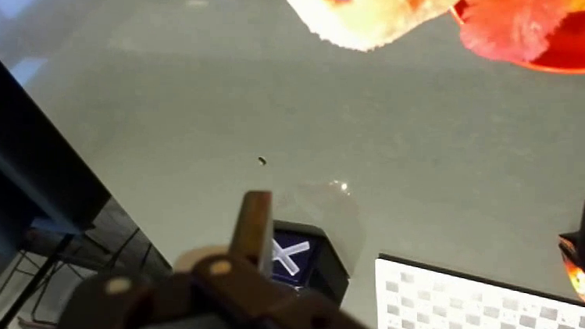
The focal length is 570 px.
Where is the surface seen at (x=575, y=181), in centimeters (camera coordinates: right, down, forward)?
(24.0, 1.5, 47.5)

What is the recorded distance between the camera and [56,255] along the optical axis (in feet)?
14.14

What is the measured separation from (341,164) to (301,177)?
0.228 feet

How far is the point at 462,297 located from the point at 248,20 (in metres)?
0.42

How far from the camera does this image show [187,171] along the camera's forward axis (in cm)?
77.7

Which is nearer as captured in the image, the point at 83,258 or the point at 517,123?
the point at 517,123

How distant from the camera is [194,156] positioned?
0.73 metres

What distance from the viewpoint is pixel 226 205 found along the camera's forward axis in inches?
31.53

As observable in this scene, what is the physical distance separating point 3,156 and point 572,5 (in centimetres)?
220.7

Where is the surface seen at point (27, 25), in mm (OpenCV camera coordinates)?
(-298, -157, 663)

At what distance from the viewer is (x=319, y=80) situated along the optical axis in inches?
20.40

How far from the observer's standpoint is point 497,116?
45.7cm

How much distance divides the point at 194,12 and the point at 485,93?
265 millimetres

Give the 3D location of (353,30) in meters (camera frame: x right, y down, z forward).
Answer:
(0.028, -0.061, 0.258)

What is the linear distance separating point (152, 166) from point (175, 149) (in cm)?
8.7

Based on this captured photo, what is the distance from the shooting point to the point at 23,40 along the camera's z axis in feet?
2.27

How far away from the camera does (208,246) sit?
0.95 meters

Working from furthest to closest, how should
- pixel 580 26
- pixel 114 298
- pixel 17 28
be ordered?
pixel 17 28, pixel 580 26, pixel 114 298

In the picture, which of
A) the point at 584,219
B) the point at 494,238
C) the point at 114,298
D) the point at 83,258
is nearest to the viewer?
the point at 114,298

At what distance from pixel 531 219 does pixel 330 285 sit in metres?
0.31

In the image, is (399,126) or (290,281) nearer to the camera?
(399,126)

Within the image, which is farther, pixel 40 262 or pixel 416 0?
pixel 40 262

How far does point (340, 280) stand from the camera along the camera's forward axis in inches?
30.78
